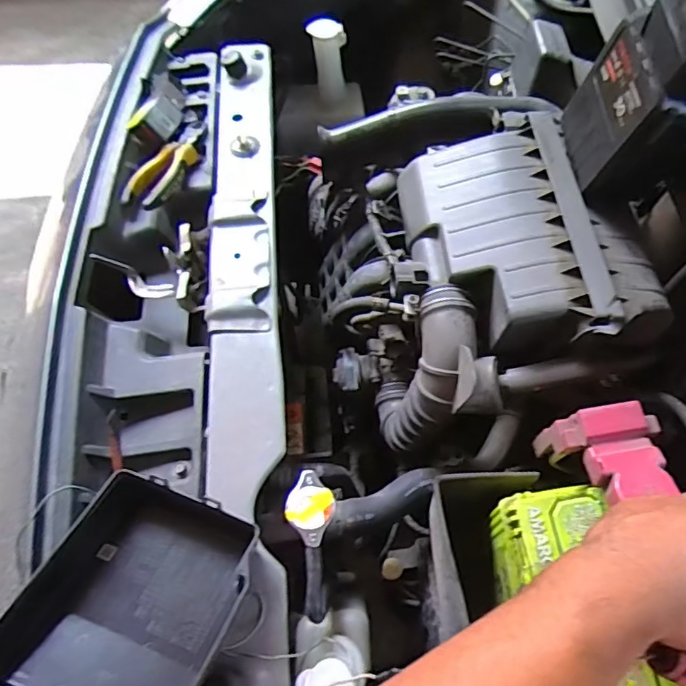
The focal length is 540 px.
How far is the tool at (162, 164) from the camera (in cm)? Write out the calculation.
Edges: (122, 203), (206, 124)
True size across the line of sight ≈ 14.3 cm
Size in the image = √((206 − 122)² + (203 − 124)²) = 115 px
Distance from the camera = focal length × true size ÷ size in the image = 540 × 14.3 ÷ 115 = 67.1 cm
